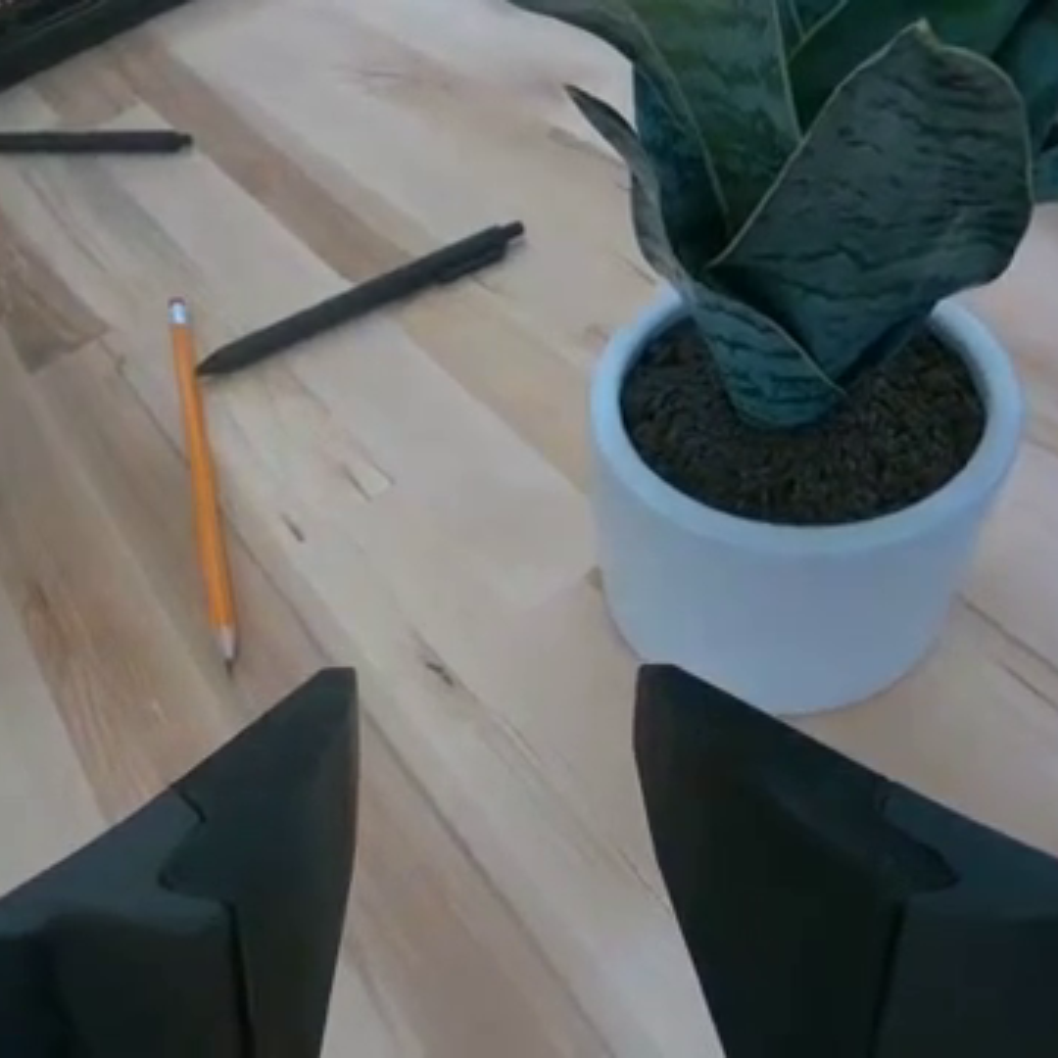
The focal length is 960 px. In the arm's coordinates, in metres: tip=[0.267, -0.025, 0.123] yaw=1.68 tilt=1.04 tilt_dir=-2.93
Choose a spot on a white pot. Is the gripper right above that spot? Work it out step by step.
White pot: at (800, 515)
Where the gripper would land: (569, 996)
Gap right in the image ≈ 0.062 m
Gap up in the image ≈ 0.078 m
Image right, in the arm's axes = (cos(yaw), sin(yaw)) = (cos(1.68), sin(1.68)) = (-0.109, 0.994)
Image up, in the arm's axes = (-sin(yaw), cos(yaw)) = (-0.994, -0.109)
Move = gap right * image right + gap up * image up = 0.062 * (-0.109, 0.994) + 0.078 * (-0.994, -0.109) = (-0.084, 0.053) m
Goal = tip + move = (0.267, -0.025) + (-0.084, 0.053) = (0.183, 0.028) m
Length of the move = sqrt((-0.084)^2 + 0.053^2) = 0.099 m
Lined up (within 0.02 m)? 0.099 >= 0.02, so no
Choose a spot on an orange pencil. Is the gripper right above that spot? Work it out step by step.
Orange pencil: at (198, 468)
Where the gripper would land: (569, 996)
Gap right in the image ≈ -0.116 m
Gap up in the image ≈ 0.181 m
Image right, in the arm's axes = (cos(yaw), sin(yaw)) = (cos(1.68), sin(1.68)) = (-0.109, 0.994)
Image up, in the arm's axes = (-sin(yaw), cos(yaw)) = (-0.994, -0.109)
Move = gap right * image right + gap up * image up = -0.116 * (-0.109, 0.994) + 0.181 * (-0.994, -0.109) = (-0.167, -0.135) m
Goal = tip + move = (0.267, -0.025) + (-0.167, -0.135) = (0.100, -0.160) m
Length of the move = sqrt((-0.167)^2 + (-0.135)^2) = 0.215 m
Lined up (within 0.02 m)? 0.215 >= 0.02, so no
